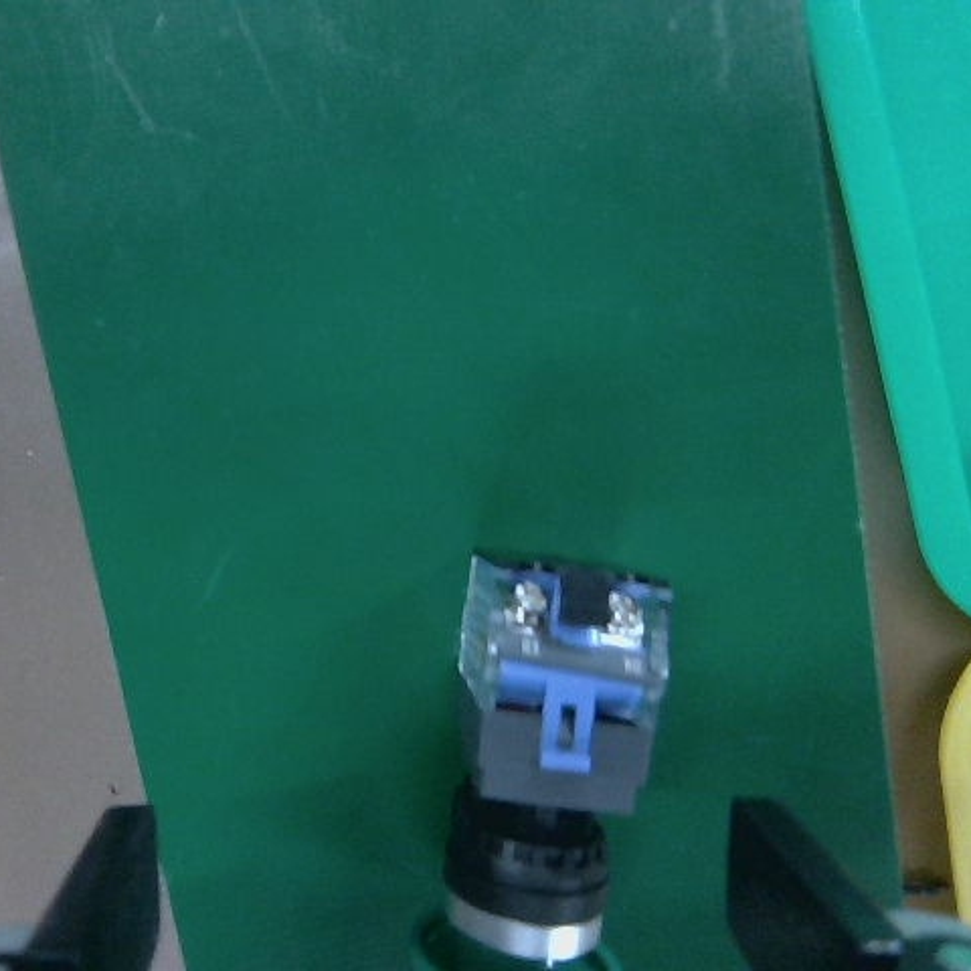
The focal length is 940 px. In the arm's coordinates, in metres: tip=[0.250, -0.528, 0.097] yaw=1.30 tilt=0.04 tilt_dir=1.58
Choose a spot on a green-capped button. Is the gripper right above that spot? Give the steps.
Green-capped button: at (561, 688)
Going straight down, the gripper lands at: (425, 773)
Offset right in the image ≈ 0.020 m
Offset up in the image ≈ 0.024 m
Image right, in the arm's axes = (cos(yaw), sin(yaw)) = (cos(1.30), sin(1.30)) = (0.267, 0.964)
Image up, in the arm's axes = (-sin(yaw), cos(yaw)) = (-0.964, 0.267)
Move = offset right × image right + offset up × image up = 0.020 × (0.267, 0.964) + 0.024 × (-0.964, 0.267) = (-0.018, 0.026) m
New position = tip + move = (0.250, -0.528) + (-0.018, 0.026) = (0.232, -0.502) m
Distance to move = √((-0.018)² + 0.026²) = 0.032 m
Lined up (within 0.02 m)? 0.032 ≥ 0.02, so no
